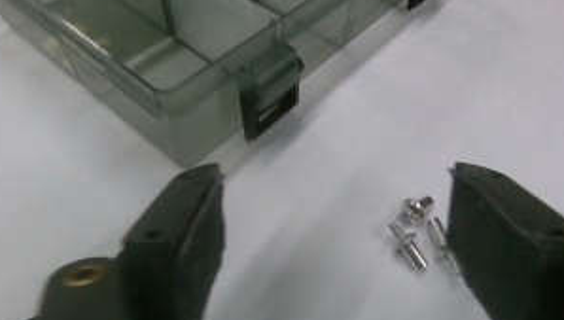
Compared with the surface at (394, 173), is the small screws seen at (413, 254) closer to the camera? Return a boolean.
True

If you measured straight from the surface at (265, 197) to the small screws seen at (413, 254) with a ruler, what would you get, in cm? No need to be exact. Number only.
5

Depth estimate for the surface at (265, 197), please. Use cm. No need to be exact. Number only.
15

